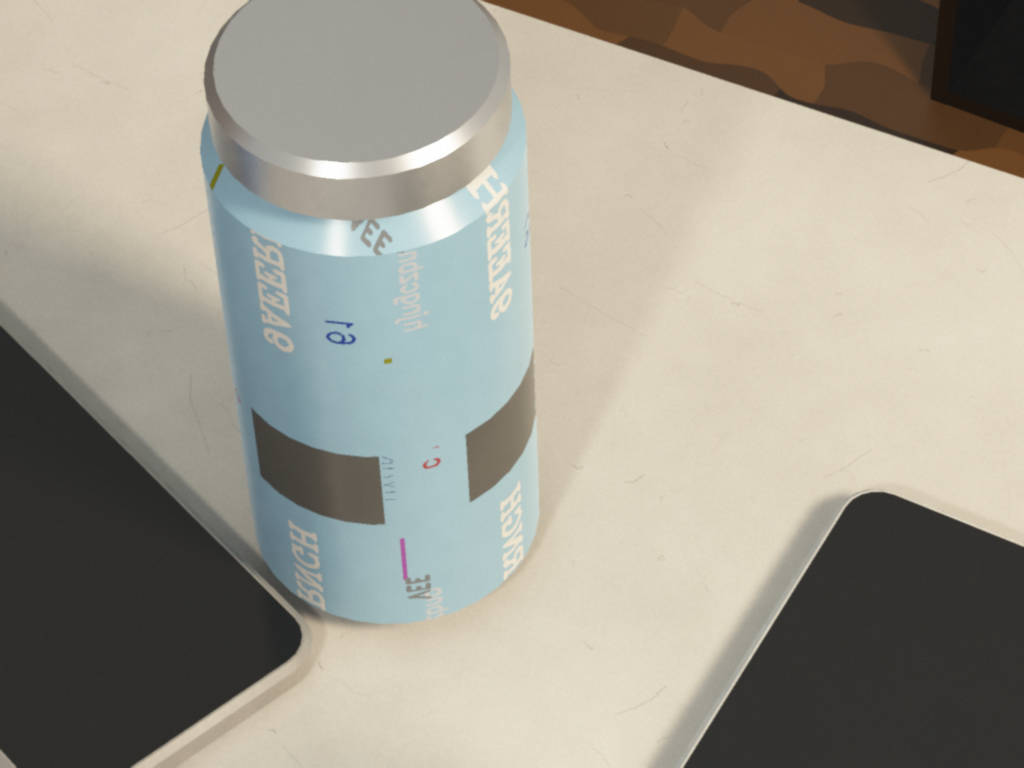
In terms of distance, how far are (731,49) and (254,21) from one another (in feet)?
5.20

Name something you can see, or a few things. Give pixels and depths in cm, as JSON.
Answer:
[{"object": "jar", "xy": [376, 297], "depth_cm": 60.7}]

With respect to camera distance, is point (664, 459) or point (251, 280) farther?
point (664, 459)

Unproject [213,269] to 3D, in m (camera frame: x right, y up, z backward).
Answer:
(-0.070, 0.027, -0.761)

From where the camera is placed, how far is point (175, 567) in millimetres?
693

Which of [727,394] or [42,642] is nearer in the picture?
[42,642]

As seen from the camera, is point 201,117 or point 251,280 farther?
point 201,117

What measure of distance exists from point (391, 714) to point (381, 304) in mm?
108

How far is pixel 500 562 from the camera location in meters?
0.69

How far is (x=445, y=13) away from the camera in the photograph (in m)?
0.61

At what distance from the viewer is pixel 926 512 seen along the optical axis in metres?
0.70

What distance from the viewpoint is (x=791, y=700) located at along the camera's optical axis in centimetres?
66.6

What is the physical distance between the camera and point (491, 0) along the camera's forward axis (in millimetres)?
2213

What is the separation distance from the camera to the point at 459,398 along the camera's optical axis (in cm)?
63.6

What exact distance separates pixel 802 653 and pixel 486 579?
0.224 feet

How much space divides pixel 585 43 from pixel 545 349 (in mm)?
102

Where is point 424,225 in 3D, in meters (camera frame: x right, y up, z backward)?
(-0.016, 0.029, -0.599)

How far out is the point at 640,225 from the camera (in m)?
0.77
